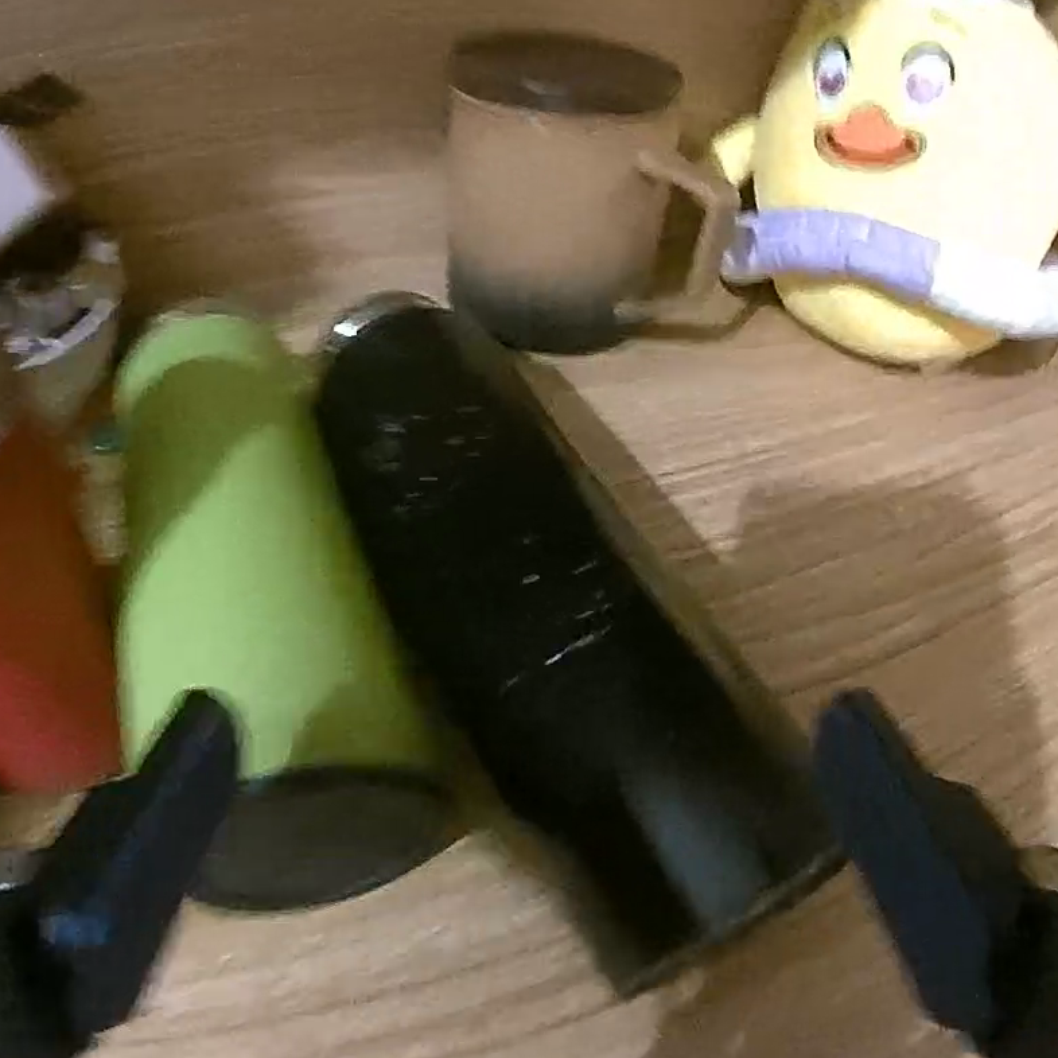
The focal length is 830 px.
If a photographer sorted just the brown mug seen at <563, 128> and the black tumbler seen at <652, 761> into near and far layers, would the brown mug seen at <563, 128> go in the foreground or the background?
the background
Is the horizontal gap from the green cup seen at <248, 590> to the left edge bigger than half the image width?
no
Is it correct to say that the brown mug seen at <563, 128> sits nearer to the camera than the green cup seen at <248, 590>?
no
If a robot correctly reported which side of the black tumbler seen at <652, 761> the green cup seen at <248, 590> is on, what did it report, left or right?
left
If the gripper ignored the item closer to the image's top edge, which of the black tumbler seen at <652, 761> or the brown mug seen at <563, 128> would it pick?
the black tumbler
